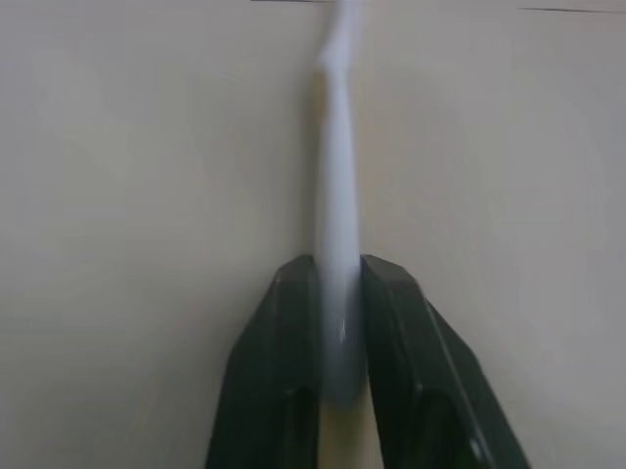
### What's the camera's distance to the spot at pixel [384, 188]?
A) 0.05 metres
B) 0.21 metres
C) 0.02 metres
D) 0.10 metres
D) 0.10 metres

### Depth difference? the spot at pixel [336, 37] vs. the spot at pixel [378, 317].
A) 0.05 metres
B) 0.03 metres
A) 0.05 metres

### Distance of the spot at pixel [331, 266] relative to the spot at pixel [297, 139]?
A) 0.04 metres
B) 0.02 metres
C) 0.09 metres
A) 0.04 metres

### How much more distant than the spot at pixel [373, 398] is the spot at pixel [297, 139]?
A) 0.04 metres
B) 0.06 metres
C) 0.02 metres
A) 0.04 metres

